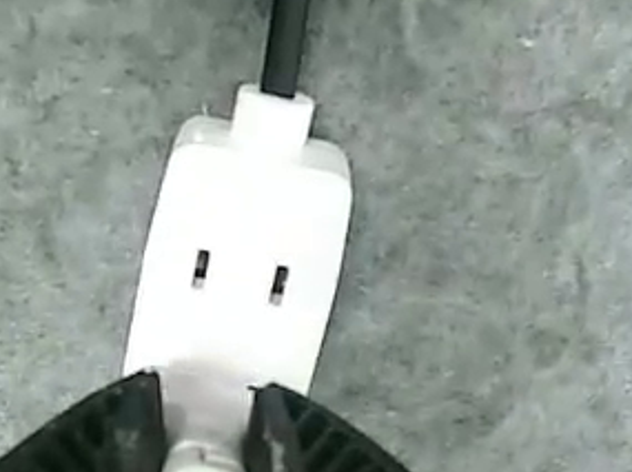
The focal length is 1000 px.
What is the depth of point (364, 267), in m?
0.172
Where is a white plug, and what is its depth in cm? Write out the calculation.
Position in the image: (245, 251)
Opposite edges: (139, 286), (325, 328)
Span in pixels = √((325 - 139)² + (328 - 286)²) = 191 px
Physical span ≈ 2.8 cm
Depth = focal length × physical span / span in pixels = 1000 × 2.8 / 191 = 14.7 cm
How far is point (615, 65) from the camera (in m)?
0.160
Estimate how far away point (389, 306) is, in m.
0.176
